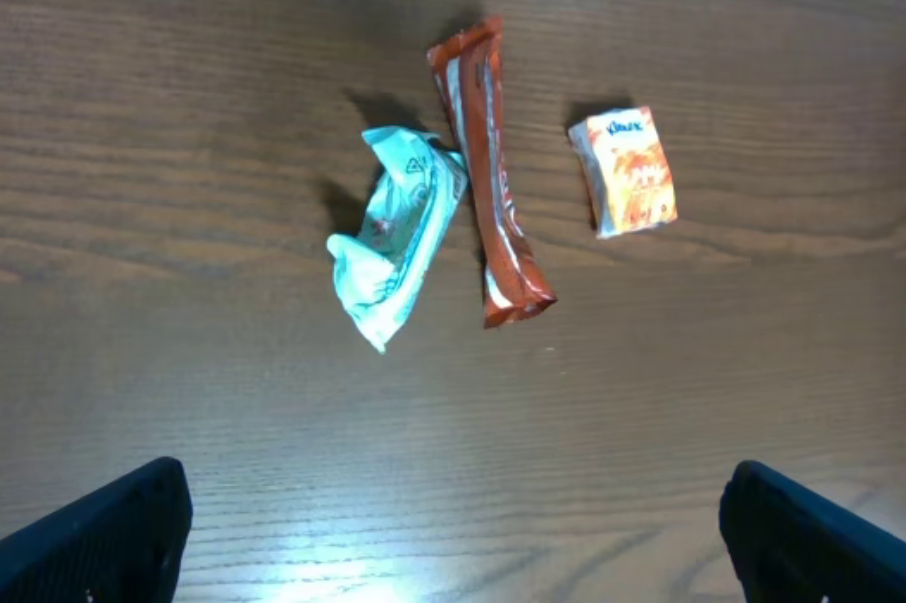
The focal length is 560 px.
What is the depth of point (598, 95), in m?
0.371
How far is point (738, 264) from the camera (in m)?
0.398
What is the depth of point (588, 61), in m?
0.369
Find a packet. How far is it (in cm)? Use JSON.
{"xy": [465, 59], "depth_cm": 31.5}
